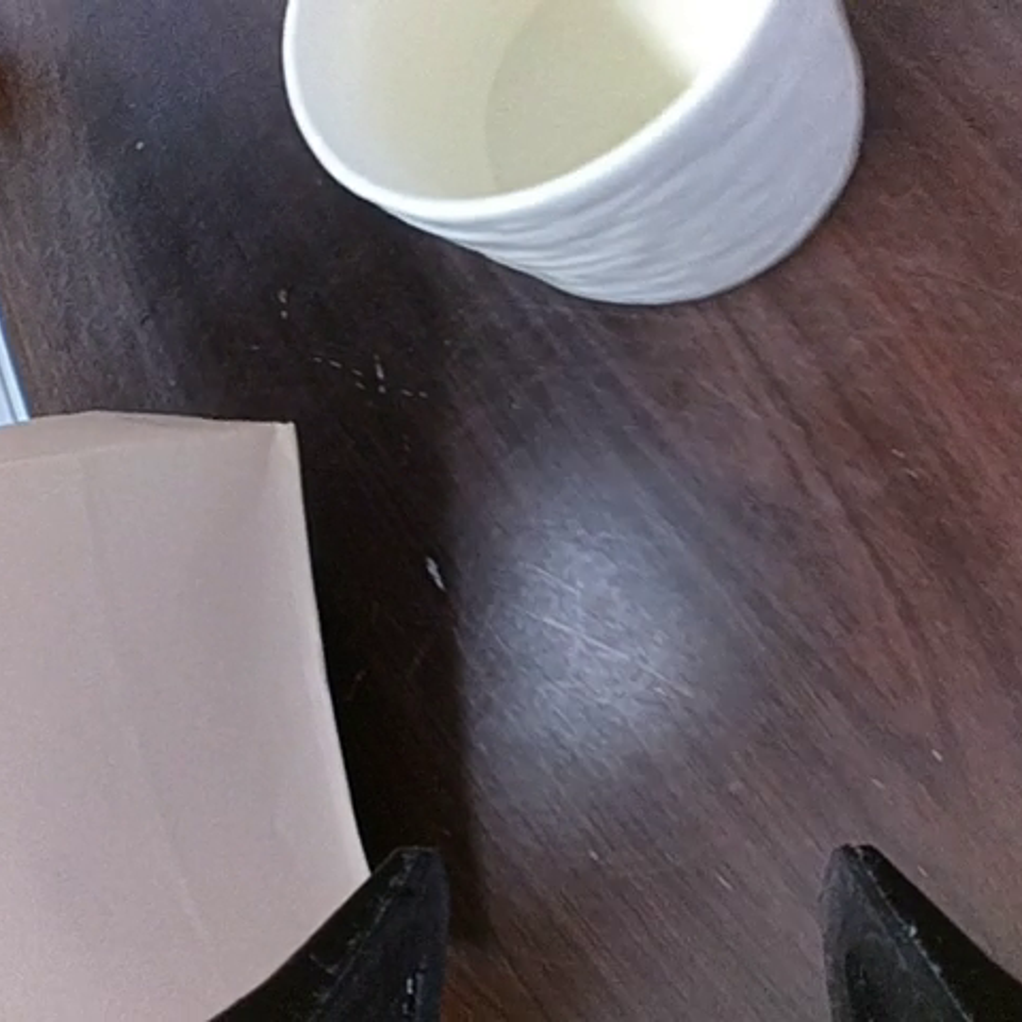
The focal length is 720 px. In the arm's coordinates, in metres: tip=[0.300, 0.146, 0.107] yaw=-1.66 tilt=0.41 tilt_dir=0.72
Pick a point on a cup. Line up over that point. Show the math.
Cup: pixel (627, 150)
Where the gripper would land: (742, 665)
Offset right in the image ≈ -0.002 m
Offset up in the image ≈ 0.101 m
Image right, in the arm's axes = (cos(yaw), sin(yaw)) = (cos(-1.66), sin(-1.66)) = (-0.089, -0.996)
Image up, in the arm's axes = (-sin(yaw), cos(yaw)) = (0.996, -0.089)
Move = offset right × image right + offset up × image up = -0.002 × (-0.089, -0.996) + 0.101 × (0.996, -0.089) = (0.101, -0.007) m
Goal = tip + move = (0.300, 0.146) + (0.101, -0.007) = (0.401, 0.139) m
Length of the move = √(0.101² + (-0.007)²) = 0.101 m
Lined up already (within 0.02 m)? 0.101 ≥ 0.02, so no
